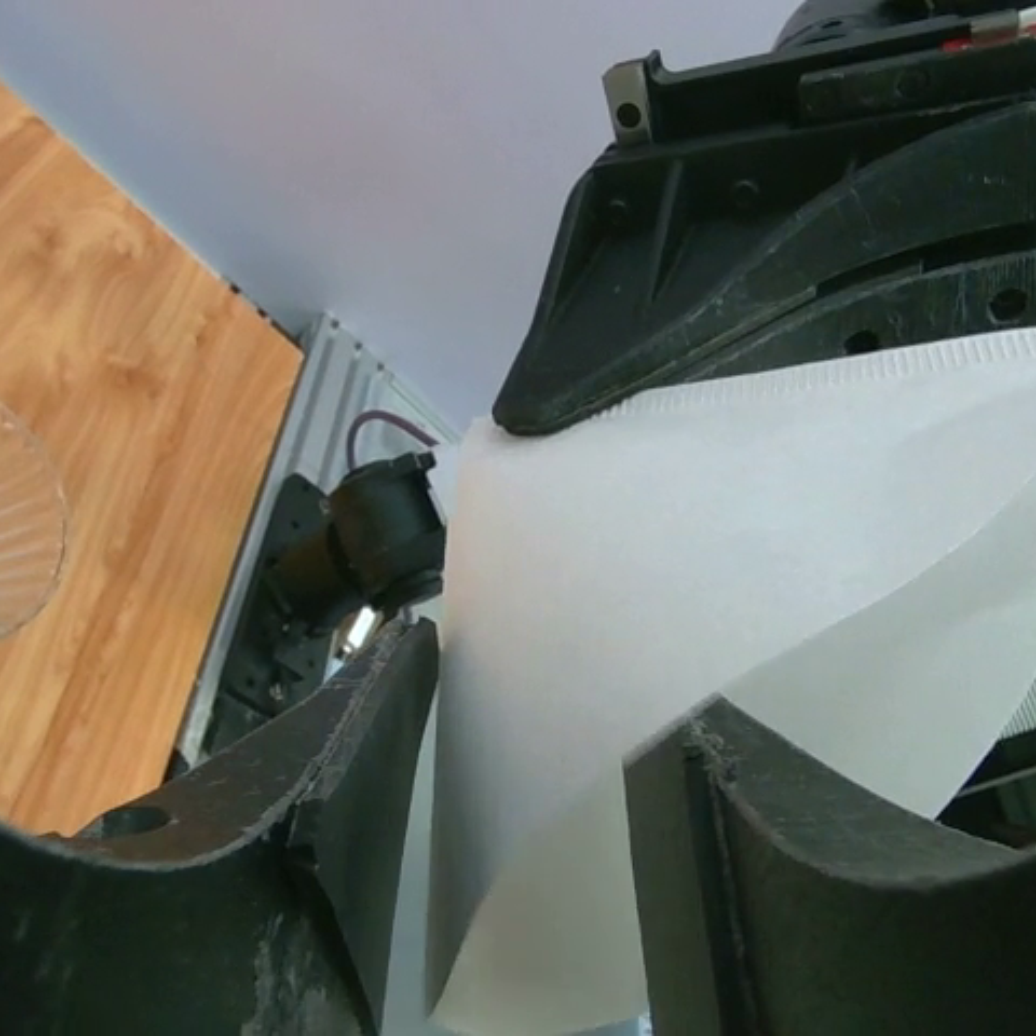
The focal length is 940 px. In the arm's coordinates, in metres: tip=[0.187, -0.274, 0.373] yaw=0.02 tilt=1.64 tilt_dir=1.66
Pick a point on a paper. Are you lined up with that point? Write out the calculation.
Paper: pixel (797, 540)
Going straight down, the gripper lands at: (517, 636)
Error right in the image ≈ 0.003 m
Error up in the image ≈ -0.006 m (measured in the arm's xy plane; from this camera angle, the point appears above the landing spot)
Image right, in the arm's axes = (cos(yaw), sin(yaw)) = (cos(0.02), sin(0.02)) = (1.000, 0.020)
Image up, in the arm's axes = (-sin(yaw), cos(yaw)) = (-0.020, 1.000)
Move = error right · image right + error up · image up = 0.003 · (1.000, 0.020) + (-0.006) · (-0.020, 1.000) = (0.003, -0.006) m
Target = tip + move = (0.187, -0.274) + (0.003, -0.006) = (0.190, -0.280) m
Distance to move = √(0.003² + (-0.006)²) = 0.007 m
Lined up (within 0.02 m)? 0.007 < 0.02, so yes
